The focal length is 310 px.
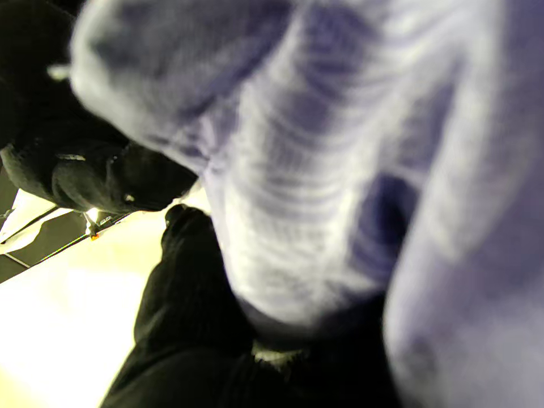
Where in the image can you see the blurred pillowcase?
(394, 170)

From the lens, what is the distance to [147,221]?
38.26 inches

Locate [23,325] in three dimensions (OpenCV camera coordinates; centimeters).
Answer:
(-68.6, 33.7, 89.1)

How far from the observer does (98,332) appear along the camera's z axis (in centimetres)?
79.6

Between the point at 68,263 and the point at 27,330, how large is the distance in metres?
0.197

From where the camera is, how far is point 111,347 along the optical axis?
30.01 inches

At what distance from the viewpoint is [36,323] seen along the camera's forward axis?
0.879 meters

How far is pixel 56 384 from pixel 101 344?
5.61 inches

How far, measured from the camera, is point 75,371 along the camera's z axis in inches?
30.34

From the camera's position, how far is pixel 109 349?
2.495 feet

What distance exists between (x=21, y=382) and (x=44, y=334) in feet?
0.395

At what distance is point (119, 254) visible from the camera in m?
0.905

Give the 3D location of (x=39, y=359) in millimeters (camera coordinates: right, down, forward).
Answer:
(-600, 403, 825)

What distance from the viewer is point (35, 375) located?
80.6cm
